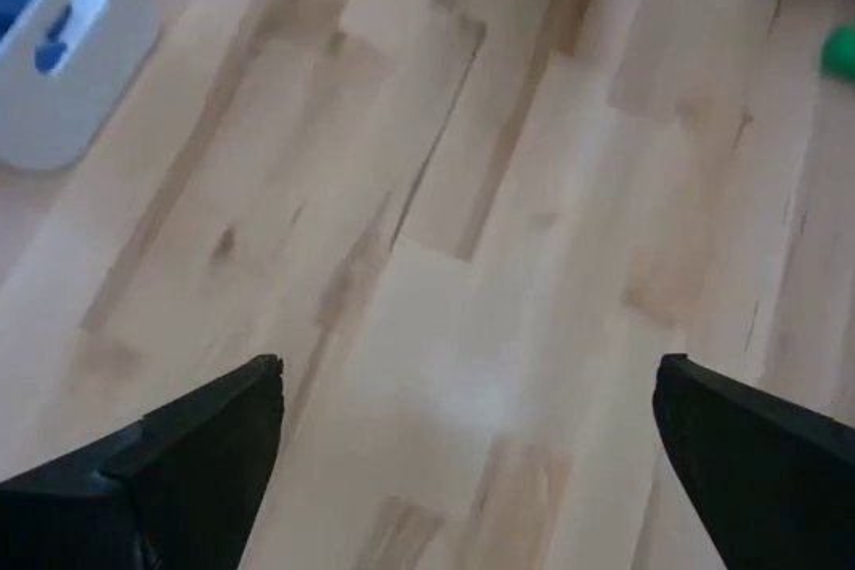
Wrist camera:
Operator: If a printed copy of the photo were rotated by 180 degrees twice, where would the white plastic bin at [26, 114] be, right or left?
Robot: left
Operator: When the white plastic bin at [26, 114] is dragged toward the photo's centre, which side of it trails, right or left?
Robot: left
